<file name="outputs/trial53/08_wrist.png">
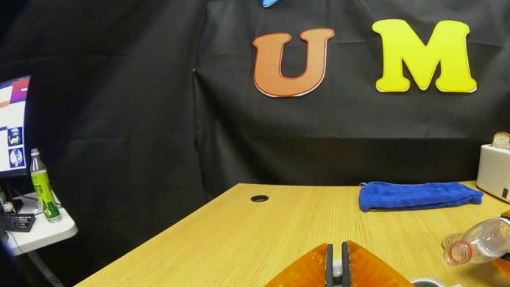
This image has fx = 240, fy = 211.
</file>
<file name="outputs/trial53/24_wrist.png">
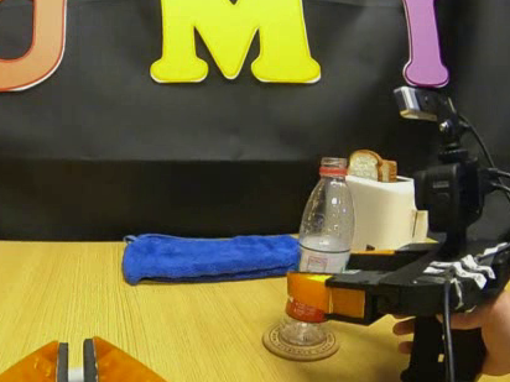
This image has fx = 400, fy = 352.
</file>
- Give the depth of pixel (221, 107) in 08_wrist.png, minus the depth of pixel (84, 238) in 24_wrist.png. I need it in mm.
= 198
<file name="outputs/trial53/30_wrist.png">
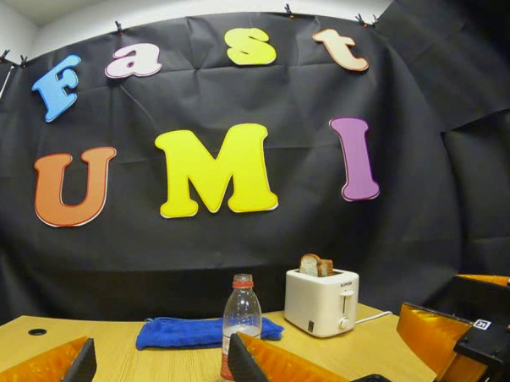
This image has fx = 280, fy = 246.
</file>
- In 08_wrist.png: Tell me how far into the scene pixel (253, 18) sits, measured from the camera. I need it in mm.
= 846
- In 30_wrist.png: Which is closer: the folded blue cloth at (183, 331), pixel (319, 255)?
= folded blue cloth at (183, 331)
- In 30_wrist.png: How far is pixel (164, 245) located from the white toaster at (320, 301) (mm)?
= 437
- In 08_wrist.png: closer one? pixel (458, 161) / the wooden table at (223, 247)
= wooden table at (223, 247)
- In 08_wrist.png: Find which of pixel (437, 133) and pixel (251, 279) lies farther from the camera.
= pixel (437, 133)
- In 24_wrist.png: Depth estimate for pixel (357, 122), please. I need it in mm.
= 794
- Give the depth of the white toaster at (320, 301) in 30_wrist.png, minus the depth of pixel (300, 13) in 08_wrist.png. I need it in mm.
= -229
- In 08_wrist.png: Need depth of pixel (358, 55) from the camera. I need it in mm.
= 649
